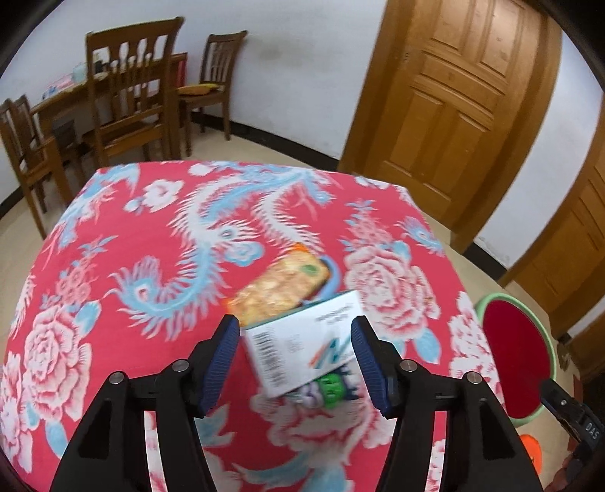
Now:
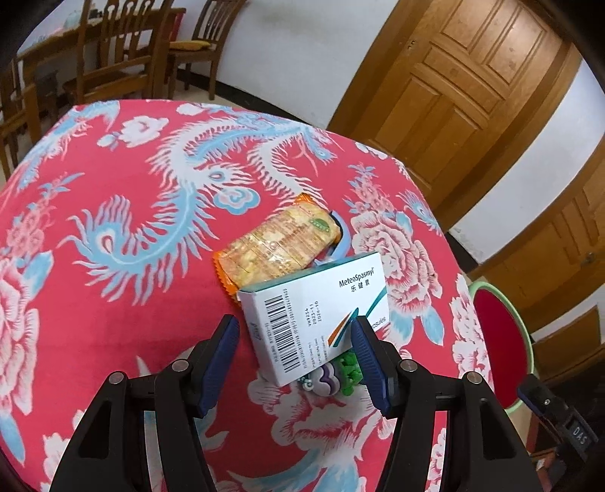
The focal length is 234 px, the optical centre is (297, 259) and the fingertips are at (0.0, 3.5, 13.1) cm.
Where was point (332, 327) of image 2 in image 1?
[313, 354]
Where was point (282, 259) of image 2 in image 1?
[277, 302]
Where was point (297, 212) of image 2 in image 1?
[290, 261]
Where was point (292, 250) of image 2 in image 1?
[284, 294]
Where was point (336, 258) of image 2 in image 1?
[322, 297]
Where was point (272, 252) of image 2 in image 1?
[268, 297]
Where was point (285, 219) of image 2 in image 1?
[279, 268]
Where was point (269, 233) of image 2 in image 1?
[266, 282]
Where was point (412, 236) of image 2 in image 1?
[409, 263]
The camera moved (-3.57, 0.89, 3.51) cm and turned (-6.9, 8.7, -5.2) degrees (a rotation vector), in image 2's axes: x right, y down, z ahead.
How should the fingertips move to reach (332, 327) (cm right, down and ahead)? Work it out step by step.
Same point in image 1: (313, 354)
Lens distortion: small
Without the rotation = (313, 354) rotated by (6.9, -8.7, 5.2) degrees = (270, 322)
Parallax in x = 270 − 332 = -62 px
Pixels from centre = 270 − 297 = -27 px
Depth = (focal length × move right − pixels from centre × move ahead) / parallax = (234 × (-3.57) − (-27) × 3.51) / (-62) = (-835.38 − (-94.77)) / (-62) = -740.61 / (-62) = 11.9 cm
Right of the camera = (x − centre x) × depth / focal length = (332 − 297) × 11.9 / 234 = 1.8 cm
Down from the camera = (y − centre y) × depth / focal length = (327 − 259) × 11.9 / 234 = 3.5 cm
Offset = (right, down, depth) − fingertips = (1.8, 3.5, 11.9) − (0.0, 3.5, 13.1) = (1.8, 0.0, -1.2) cm
Would the fingertips close on that exact spot? yes
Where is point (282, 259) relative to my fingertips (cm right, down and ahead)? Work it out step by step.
Same point in image 1: (277, 302)
Lens distortion: small
Without the rotation = (277, 302) rotated by (6.9, -8.7, 5.2) degrees = (238, 270)
Parallax in x = 238 − 282 = -44 px
Pixels from centre = 238 − 297 = -59 px
Depth = (focal length × move right − pixels from centre × move ahead) / parallax = (234 × (-3.57) − (-59) × 3.51) / (-44) = (-835.38 − (-207.09)) / (-44) = -628.29 / (-44) = 14.3 cm
Right of the camera = (x − centre x) × depth / focal length = (282 − 297) × 14.3 / 234 = -0.9 cm
Down from the camera = (y − centre y) × depth / focal length = (259 − 259) × 14.3 / 234 = 0.0 cm
Offset = (right, down, depth) − fingertips = (-0.9, 0.0, 14.3) − (0.0, 3.5, 13.1) = (-0.9, -3.5, 1.2) cm
Would the fingertips close on that exact spot? no
